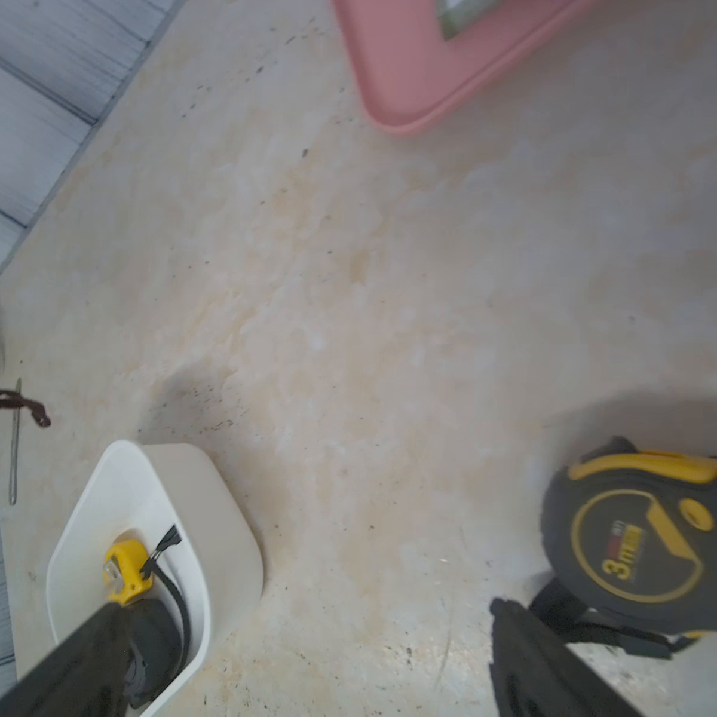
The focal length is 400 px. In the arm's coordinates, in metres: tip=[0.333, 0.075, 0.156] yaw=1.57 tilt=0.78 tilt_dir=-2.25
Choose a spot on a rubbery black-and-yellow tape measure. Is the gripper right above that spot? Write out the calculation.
Rubbery black-and-yellow tape measure: pixel (652, 545)
Where the gripper would land: (483, 485)
Gap right in the image ≈ 0.066 m
Gap up in the image ≈ -0.003 m
Image right, in the arm's axes = (cos(yaw), sin(yaw)) = (cos(1.57), sin(1.57)) = (0.001, 1.000)
Image up, in the arm's axes = (-sin(yaw), cos(yaw)) = (-1.000, 0.001)
Move = gap right * image right + gap up * image up = 0.066 * (0.001, 1.000) + (-0.003) * (-1.000, 0.001) = (0.003, 0.066) m
Goal = tip + move = (0.333, 0.075) + (0.003, 0.066) = (0.336, 0.141) m
Length of the move = sqrt(0.003^2 + 0.066^2) = 0.066 m
Lined up (within 0.02 m)? 0.066 >= 0.02, so no
